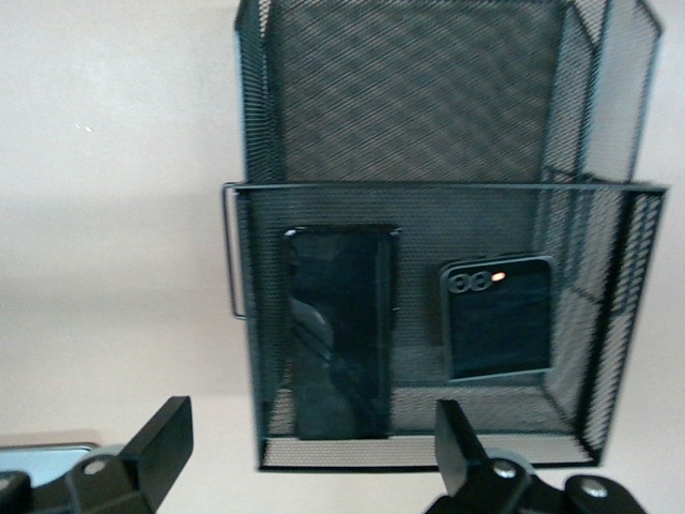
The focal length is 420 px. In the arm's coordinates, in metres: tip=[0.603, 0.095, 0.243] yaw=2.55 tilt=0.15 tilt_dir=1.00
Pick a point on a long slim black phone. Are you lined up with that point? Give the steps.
Long slim black phone: at (339, 332)
Spot straight below the gripper: (326, 305)
Gap right in the picture: about 0.009 m
Gap up in the picture: about -0.018 m
Picture right, in the arm's axes = (cos(yaw), sin(yaw)) = (cos(2.55), sin(2.55)) = (-0.830, 0.558)
Picture up, in the arm's axes = (-sin(yaw), cos(yaw)) = (-0.558, -0.830)
Move = gap right * picture right + gap up * picture up = 0.009 * (-0.830, 0.558) + (-0.018) * (-0.558, -0.830) = (0.003, 0.020) m
Target = tip + move = (0.603, 0.095) + (0.003, 0.020) = (0.606, 0.115) m
Length of the move = sqrt(0.003^2 + 0.020^2) = 0.02022 m
Lined up (within 0.02 m)? 0.02022 >= 0.02, so no
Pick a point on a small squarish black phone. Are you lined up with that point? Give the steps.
Small squarish black phone: at (500, 318)
Spot straight below the gripper: (326, 305)
Gap right in the picture: about 0.112 m
Gap up in the picture: about -0.008 m
Picture right, in the arm's axes = (cos(yaw), sin(yaw)) = (cos(2.55), sin(2.55)) = (-0.830, 0.558)
Picture up, in the arm's axes = (-sin(yaw), cos(yaw)) = (-0.558, -0.830)
Move = gap right * picture right + gap up * picture up = 0.112 * (-0.830, 0.558) + (-0.008) * (-0.558, -0.830) = (-0.088, 0.069) m
Target = tip + move = (0.603, 0.095) + (-0.088, 0.069) = (0.515, 0.164) m
Length of the move = sqrt((-0.088)^2 + 0.069^2) = 0.112 m
Lined up (within 0.02 m)? 0.112 >= 0.02, so no
